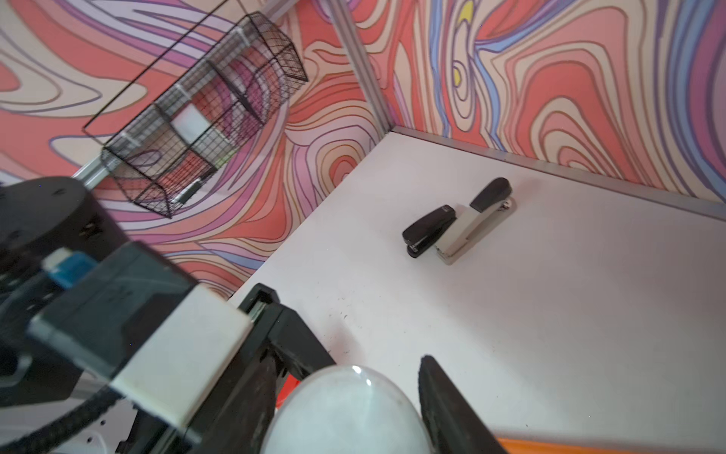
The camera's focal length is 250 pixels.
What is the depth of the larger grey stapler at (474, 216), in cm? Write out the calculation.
Physical span ~ 14.8 cm
Opposite edges: (436, 250), (510, 187)
Apparent span = sqrt((510 - 436)**2 + (250 - 187)**2) = 97 px
Depth = focal length * physical span / apparent span = 250 * 14.8 / 97 = 38.1 cm
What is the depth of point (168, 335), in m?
0.072
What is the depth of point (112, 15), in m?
0.426
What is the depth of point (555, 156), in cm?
45.0
